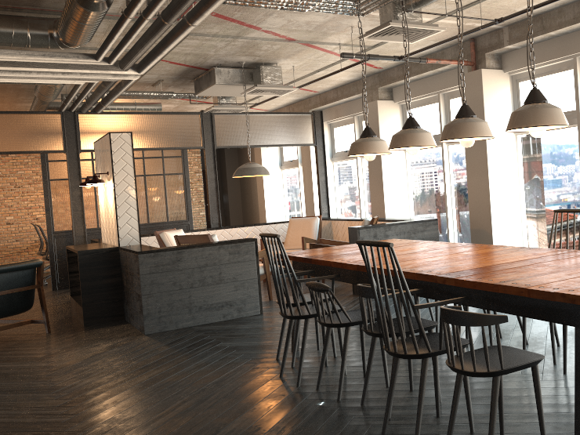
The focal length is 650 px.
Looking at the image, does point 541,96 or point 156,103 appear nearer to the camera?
point 541,96

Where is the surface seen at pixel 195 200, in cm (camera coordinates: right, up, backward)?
(-209, 41, -1635)

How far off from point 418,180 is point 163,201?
461cm

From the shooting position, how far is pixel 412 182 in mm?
10520

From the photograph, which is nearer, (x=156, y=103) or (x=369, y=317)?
(x=369, y=317)

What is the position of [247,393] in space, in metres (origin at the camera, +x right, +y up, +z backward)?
(-0.25, -1.15, -4.52)

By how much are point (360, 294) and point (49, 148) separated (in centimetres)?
802

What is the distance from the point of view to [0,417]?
4799 mm

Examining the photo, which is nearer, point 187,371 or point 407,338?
point 407,338

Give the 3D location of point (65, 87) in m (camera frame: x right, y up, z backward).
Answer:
(-3.22, 1.96, -10.88)

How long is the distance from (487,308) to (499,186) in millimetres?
5082

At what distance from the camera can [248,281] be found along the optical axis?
7.38m

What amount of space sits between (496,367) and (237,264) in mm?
4804

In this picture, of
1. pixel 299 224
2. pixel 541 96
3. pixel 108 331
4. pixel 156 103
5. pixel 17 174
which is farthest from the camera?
pixel 17 174

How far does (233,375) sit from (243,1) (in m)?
2.96

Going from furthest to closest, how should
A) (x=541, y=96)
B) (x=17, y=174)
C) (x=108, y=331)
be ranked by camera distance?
(x=17, y=174) → (x=108, y=331) → (x=541, y=96)

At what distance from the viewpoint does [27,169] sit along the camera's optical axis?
15.1 metres

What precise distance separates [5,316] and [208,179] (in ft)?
14.8

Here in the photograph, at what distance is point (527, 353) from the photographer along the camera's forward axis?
291cm

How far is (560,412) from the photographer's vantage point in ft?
10.9

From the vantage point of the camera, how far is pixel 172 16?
5.36m

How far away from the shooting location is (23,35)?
645cm

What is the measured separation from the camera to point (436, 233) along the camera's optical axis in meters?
8.24
